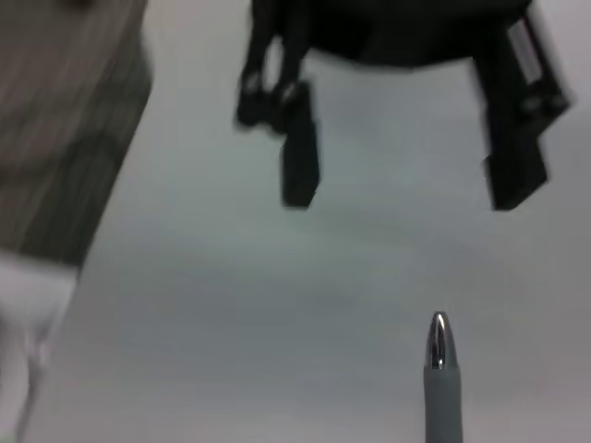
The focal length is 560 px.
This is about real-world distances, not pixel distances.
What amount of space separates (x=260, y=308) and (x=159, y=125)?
0.13m

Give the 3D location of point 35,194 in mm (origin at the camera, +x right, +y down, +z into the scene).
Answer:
(-591, -65, 1254)

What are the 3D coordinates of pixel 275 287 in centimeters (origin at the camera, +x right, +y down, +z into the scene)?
(-1.4, 3.3, 29.0)

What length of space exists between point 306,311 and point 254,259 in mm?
39

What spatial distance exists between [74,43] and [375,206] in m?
1.35

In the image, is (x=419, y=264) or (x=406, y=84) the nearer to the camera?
(x=419, y=264)

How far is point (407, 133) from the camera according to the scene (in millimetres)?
333

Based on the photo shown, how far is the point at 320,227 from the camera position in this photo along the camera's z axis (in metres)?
0.30

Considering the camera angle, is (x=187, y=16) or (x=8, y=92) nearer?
(x=187, y=16)

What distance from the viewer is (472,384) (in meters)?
0.27

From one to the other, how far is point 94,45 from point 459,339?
55.07 inches

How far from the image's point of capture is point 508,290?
29.2 centimetres

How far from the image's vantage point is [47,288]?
76.3 centimetres

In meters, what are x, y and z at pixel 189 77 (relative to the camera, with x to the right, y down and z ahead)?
(-0.069, -0.089, 0.344)

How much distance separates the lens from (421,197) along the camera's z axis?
315 millimetres

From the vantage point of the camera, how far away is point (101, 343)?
0.28 meters

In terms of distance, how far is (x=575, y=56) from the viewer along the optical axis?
360mm

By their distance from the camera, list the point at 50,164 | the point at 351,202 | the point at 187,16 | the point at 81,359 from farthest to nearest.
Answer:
the point at 50,164 → the point at 187,16 → the point at 351,202 → the point at 81,359

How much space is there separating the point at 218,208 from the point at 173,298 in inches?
2.19

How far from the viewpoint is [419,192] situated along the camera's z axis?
31.6 centimetres

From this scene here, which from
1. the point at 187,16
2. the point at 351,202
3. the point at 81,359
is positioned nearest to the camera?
the point at 81,359

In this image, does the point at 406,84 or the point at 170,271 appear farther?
the point at 406,84

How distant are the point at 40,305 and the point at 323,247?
0.56m
